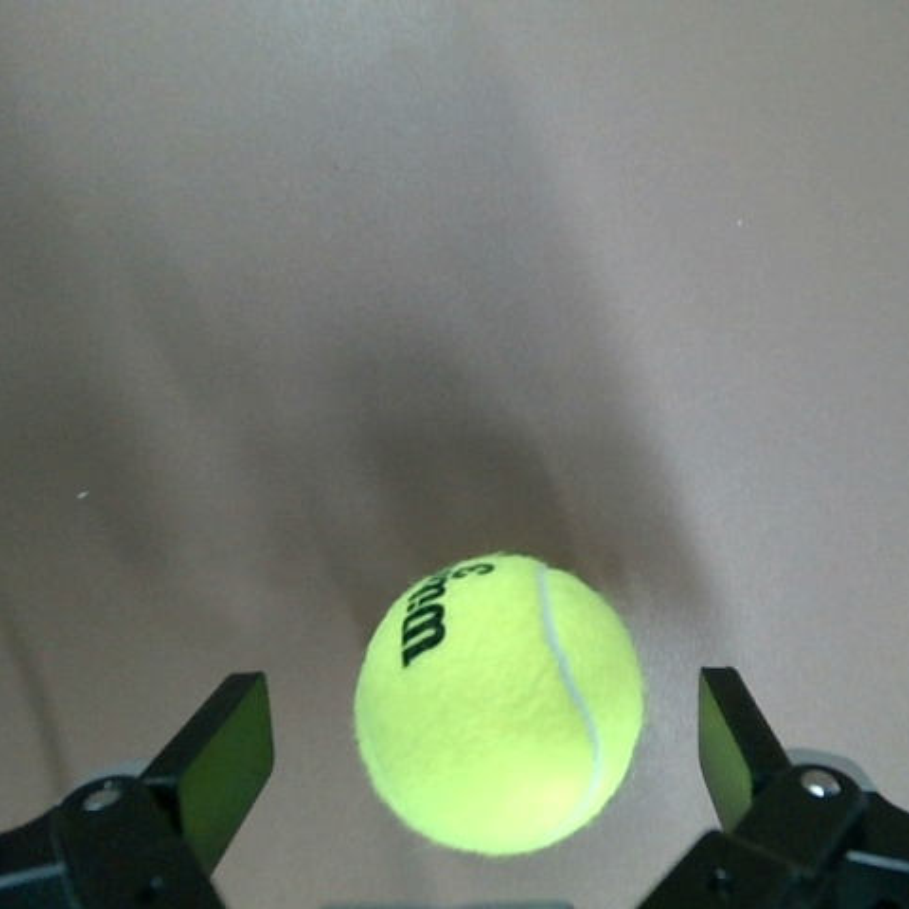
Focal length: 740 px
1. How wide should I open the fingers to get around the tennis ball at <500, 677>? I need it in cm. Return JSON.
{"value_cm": 6.1}
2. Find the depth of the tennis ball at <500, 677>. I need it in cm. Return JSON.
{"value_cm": 14.8}
